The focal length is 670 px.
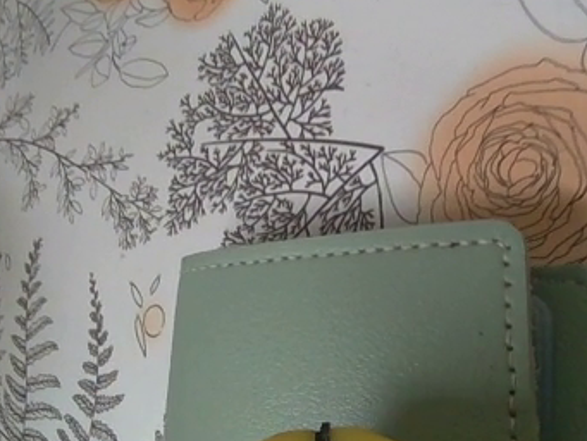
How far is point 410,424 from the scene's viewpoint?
0.097 metres

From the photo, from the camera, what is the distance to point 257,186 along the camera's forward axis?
148mm

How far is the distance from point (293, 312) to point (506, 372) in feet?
0.120

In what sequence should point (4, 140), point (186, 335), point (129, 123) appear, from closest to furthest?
point (186, 335) < point (129, 123) < point (4, 140)

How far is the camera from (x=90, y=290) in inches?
6.89

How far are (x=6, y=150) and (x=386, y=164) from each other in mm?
140

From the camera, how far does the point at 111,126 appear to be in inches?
7.29

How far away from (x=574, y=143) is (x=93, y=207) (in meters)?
0.124

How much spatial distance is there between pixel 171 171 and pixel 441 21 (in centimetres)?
7.4

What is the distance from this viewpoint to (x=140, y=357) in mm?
158

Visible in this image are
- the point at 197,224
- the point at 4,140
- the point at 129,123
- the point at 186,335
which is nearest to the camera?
the point at 186,335

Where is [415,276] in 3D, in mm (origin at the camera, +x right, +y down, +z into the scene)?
(19, 8, 102)

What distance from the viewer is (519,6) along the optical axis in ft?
0.393

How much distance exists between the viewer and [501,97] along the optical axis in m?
0.118

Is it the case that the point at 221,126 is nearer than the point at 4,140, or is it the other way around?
the point at 221,126

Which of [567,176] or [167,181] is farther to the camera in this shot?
[167,181]

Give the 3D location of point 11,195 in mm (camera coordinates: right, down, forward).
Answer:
(-87, -8, 209)

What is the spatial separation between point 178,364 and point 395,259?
0.154 ft

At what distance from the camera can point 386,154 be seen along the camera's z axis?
13.0cm

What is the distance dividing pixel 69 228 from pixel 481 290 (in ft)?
0.415

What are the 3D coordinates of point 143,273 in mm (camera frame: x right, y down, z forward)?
(-36, 13, 164)

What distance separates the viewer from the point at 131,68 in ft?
0.610

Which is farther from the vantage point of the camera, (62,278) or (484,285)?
(62,278)
